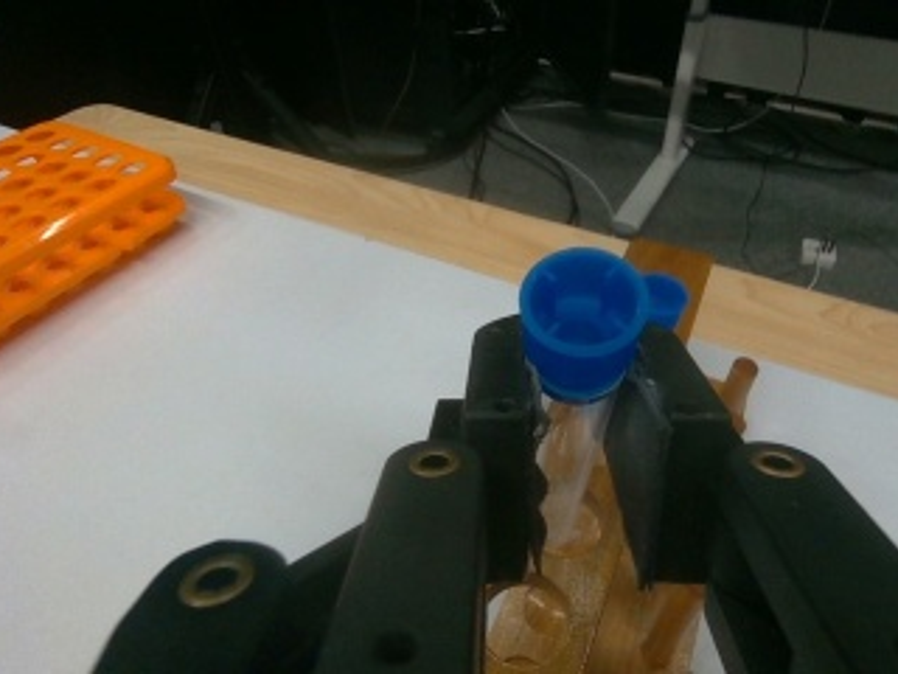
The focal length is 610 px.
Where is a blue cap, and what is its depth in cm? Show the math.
Position in the image: (582, 293)
Opposite edges: (583, 248), (583, 400)
Apparent size = 400 − 248 = 152 px
Actual size ≈ 2.0 cm
Distance = focal length × actual size ÷ apparent size = 610 × 2.0 ÷ 152 = 8.0 cm
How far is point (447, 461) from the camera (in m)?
0.071
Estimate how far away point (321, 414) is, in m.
0.302
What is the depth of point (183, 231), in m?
0.410
